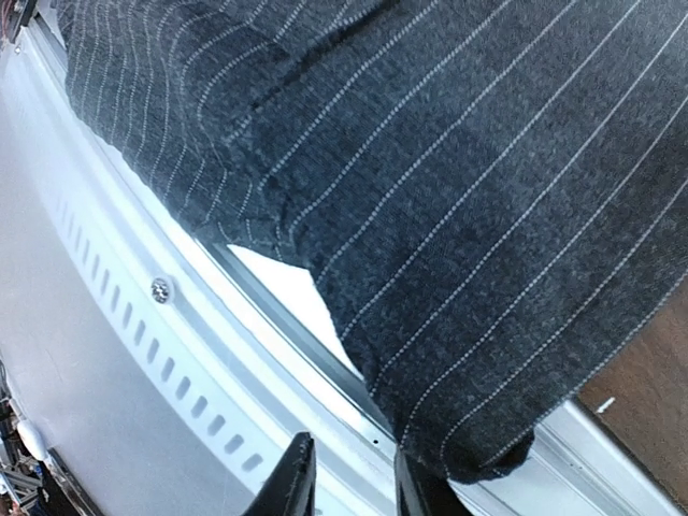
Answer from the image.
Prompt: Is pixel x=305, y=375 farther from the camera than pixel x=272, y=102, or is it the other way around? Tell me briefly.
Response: Pixel x=305, y=375, I'd say.

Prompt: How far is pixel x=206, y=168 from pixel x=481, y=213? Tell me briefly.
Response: ~9 cm

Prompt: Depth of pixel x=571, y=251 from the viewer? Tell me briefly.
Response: About 6 cm from the camera.

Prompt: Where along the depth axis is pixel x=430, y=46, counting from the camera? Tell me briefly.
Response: 7 cm.

